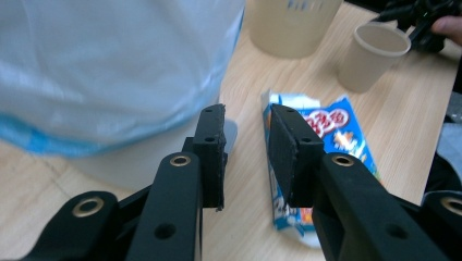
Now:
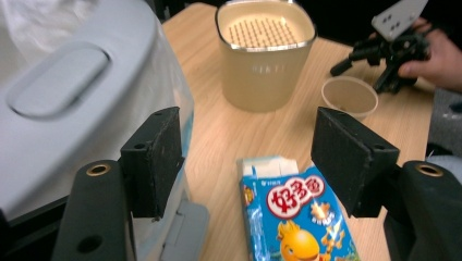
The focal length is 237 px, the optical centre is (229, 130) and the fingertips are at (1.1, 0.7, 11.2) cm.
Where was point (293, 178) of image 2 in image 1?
[318, 111]
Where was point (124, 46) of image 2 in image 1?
out of view
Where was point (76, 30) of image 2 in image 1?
out of view
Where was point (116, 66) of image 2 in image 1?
out of view
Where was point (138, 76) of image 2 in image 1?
out of view
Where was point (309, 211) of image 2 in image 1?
[333, 138]
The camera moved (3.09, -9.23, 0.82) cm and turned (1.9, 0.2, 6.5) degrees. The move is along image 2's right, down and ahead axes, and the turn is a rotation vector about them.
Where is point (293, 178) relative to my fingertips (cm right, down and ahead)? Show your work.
In image 1: (318, 111)
Lens distortion: small
Without the rotation = (318, 111) rotated by (-1.9, -0.2, -6.5) degrees = (315, 109)
Disparity in y = 109 − 178 = -69 px
Pixels from centre = 109 − 130 = -21 px
Depth = (focal length × move down − pixels from centre × move ahead) ÷ disparity = (237 × (-9.23) − (-21) × 0.82) ÷ (-69) = (-2187.51 − (-17.22)) ÷ (-69) = -2170.29 ÷ (-69) = 31.5 cm
Right of the camera = (x − centre x) × depth ÷ focal length = (293 − 229) × 31.5 ÷ 237 = 8.5 cm
Down from the camera = (y − centre y) × depth ÷ focal length = (178 − 130) × 31.5 ÷ 237 = 6.4 cm
Offset = (right, down, depth) − fingertips = (8.5, 6.4, 31.5) − (1.1, 0.7, 11.2) = (7.4, 5.7, 20.3) cm
Between the fingers? no
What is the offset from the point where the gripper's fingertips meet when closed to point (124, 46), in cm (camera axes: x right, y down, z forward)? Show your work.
In image 1: out of view, so can't triangulate
Estimated depth ≈ 10.6 cm
Right of the camera = (x − centre x) × depth ÷ focal length = (124 − 229) × 10.6 ÷ 237 = -4.7 cm
Down from the camera = (y − centre y) × depth ÷ focal length = (46 − 130) × 10.6 ÷ 237 = -3.8 cm
Offset = (right, down, depth) − fingertips = (-4.7, -3.8, 10.6) − (1.1, 0.7, 11.2) = (-5.8, -4.5, -0.6) cm
Between the fingers? no
